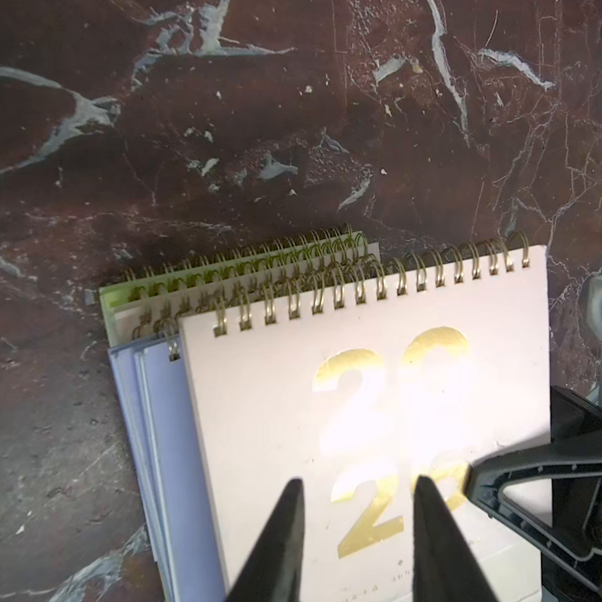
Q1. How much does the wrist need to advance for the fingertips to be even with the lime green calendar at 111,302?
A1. 3.7 in in the pointing direction.

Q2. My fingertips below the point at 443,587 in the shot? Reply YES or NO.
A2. NO.

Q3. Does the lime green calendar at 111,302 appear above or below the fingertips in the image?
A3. In the image, the lime green calendar at 111,302 is above the fingertips.

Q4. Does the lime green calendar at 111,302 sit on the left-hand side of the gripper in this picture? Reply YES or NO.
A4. YES

